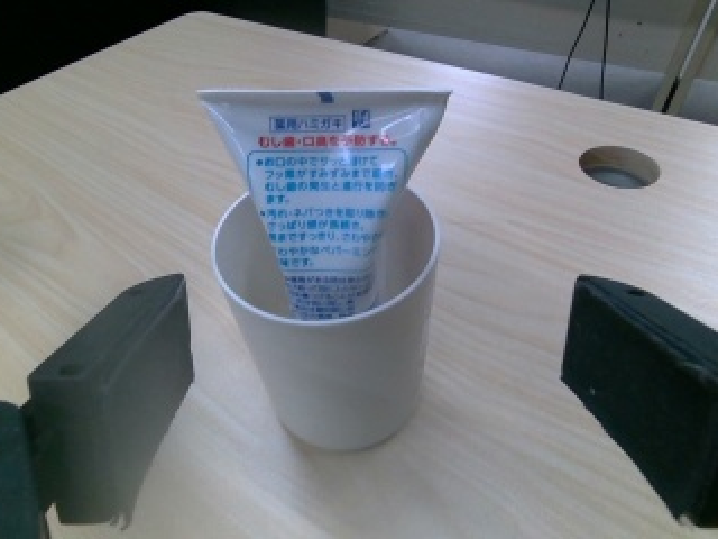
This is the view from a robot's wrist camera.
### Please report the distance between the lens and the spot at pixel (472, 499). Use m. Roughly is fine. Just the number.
0.19

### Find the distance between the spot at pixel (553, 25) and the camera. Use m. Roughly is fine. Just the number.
1.31

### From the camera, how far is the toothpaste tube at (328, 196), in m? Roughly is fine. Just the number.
0.13

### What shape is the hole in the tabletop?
Round

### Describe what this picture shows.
A white cup holding a white tube with Japanese text stands on a light wooden table between two dark gripper fingers.

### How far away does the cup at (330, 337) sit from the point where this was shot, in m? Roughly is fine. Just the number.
0.14

